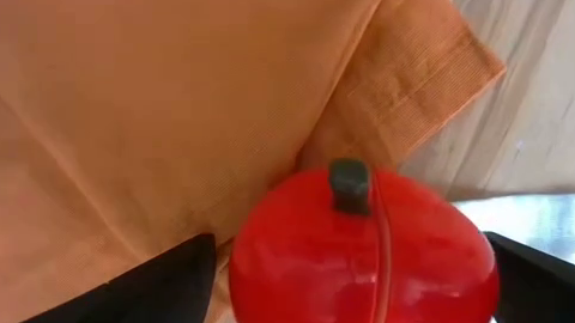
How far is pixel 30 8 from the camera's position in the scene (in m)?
0.123

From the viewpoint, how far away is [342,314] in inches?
2.72

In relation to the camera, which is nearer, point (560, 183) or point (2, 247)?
point (560, 183)

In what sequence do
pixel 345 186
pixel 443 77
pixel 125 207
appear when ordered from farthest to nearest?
pixel 125 207 → pixel 443 77 → pixel 345 186

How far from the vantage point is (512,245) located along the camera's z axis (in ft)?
0.294

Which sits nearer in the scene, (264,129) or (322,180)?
(322,180)

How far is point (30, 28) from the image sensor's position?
0.407ft

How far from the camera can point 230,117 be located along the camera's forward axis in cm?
11.8

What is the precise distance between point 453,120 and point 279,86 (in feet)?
0.172

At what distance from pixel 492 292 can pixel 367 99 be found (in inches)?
2.33

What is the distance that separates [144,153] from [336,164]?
0.070m

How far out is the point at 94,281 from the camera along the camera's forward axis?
13.1 cm

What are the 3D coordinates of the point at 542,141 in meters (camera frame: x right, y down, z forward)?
(0.076, -0.006, 0.112)

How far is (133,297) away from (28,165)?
0.086m

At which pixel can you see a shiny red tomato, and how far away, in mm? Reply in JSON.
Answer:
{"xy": [362, 280], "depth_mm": 70}

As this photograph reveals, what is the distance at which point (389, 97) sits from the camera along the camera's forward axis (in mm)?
109

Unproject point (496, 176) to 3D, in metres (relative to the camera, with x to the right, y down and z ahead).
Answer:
(0.064, 0.005, 0.114)

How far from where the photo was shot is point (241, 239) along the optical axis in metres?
0.086
